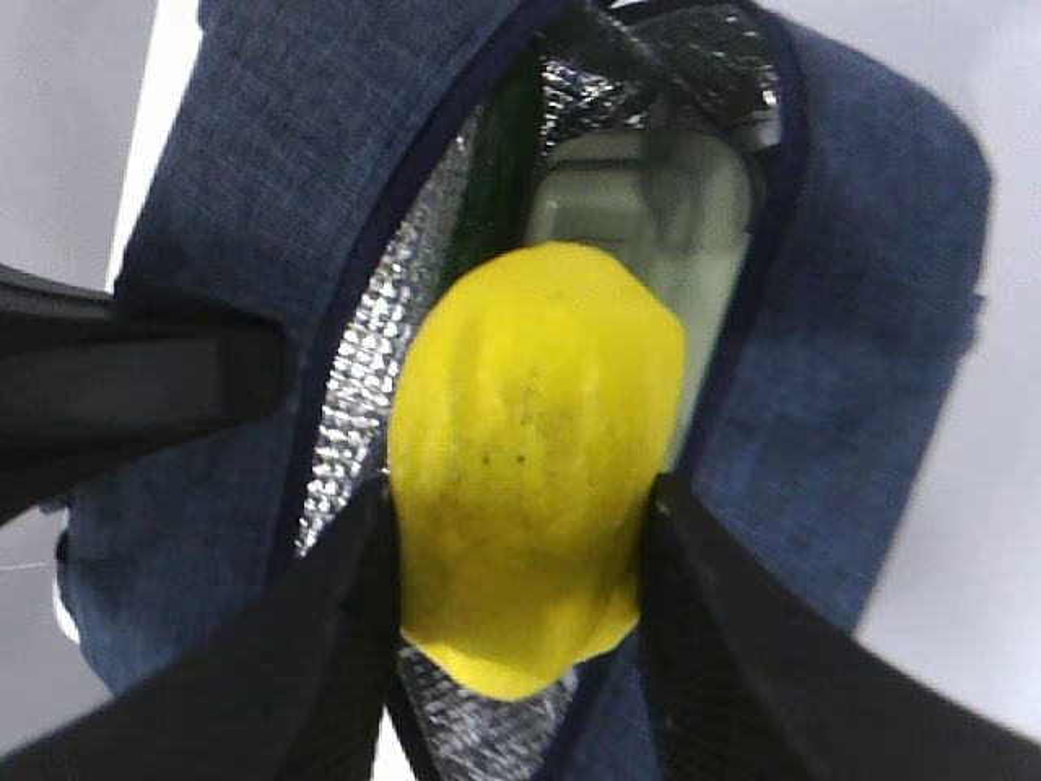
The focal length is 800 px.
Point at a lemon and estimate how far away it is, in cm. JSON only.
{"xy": [531, 454], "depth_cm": 10.1}
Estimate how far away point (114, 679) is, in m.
0.197
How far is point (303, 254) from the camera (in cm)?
16.8
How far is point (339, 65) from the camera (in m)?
0.161
